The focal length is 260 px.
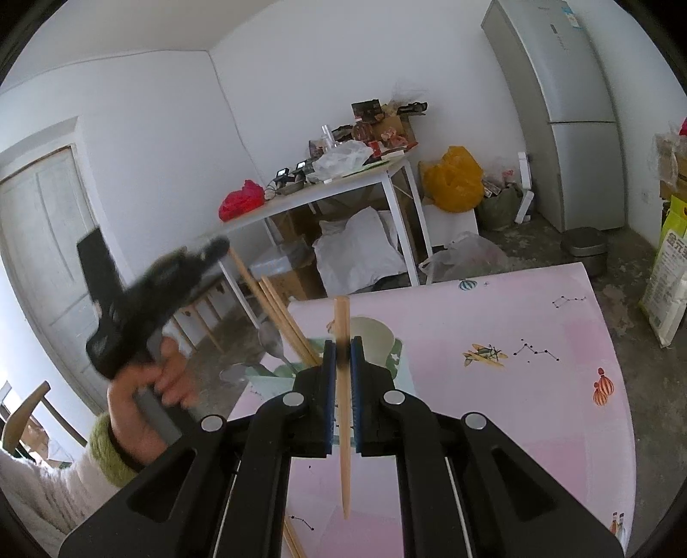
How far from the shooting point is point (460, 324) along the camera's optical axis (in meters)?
0.419

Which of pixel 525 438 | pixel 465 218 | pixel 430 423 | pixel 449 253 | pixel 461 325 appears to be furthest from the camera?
pixel 465 218

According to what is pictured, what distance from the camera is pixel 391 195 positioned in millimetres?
899

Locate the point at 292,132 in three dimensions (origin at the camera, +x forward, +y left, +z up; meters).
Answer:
(2.085, 0.428, 1.370)

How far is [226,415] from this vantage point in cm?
104.0

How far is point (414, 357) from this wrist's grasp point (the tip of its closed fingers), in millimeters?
307

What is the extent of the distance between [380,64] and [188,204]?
1863 mm

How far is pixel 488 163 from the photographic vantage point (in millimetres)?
1621

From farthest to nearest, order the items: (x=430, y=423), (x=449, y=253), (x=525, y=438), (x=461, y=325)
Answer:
1. (x=449, y=253)
2. (x=461, y=325)
3. (x=525, y=438)
4. (x=430, y=423)

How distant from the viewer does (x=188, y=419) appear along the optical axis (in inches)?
6.45

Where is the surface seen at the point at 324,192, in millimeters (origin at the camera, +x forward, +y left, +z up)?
(978, 59, 355)

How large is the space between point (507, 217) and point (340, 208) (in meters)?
1.244

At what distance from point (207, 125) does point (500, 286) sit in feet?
8.581

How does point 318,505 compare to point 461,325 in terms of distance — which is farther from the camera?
point 461,325

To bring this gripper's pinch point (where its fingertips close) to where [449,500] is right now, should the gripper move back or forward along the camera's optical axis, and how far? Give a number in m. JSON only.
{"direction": "back", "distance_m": 0.092}

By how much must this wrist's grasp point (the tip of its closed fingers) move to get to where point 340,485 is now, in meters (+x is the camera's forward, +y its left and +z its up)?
(0.122, 0.000, -0.203)

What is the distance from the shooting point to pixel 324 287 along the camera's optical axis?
1.728m

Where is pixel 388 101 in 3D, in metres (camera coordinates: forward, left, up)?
(1.668, -0.374, 1.405)

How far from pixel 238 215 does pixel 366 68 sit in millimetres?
1533

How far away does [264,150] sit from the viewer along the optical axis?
228.6cm

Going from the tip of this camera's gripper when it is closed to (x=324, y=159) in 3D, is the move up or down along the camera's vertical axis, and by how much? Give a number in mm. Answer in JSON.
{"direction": "up", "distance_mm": 545}

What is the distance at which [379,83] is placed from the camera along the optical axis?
160.6cm

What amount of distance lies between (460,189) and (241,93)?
2.258 meters

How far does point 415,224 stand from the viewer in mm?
1679

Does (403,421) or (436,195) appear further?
(436,195)

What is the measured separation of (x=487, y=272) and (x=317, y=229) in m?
1.276

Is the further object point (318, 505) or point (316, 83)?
point (316, 83)
